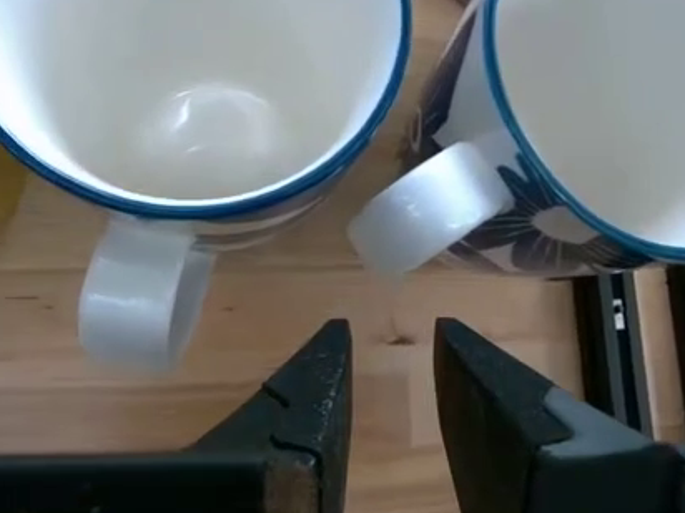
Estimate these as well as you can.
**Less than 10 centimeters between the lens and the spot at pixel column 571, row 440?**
yes

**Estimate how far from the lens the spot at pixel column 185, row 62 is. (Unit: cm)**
roughly 17.2 centimeters

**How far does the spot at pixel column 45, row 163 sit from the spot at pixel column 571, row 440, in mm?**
roughly 87 millimeters

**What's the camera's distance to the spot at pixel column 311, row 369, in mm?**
roughly 79 millimeters

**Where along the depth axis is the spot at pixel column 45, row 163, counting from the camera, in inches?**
roughly 3.5 inches

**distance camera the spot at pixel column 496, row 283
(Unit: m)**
roughly 0.261 meters

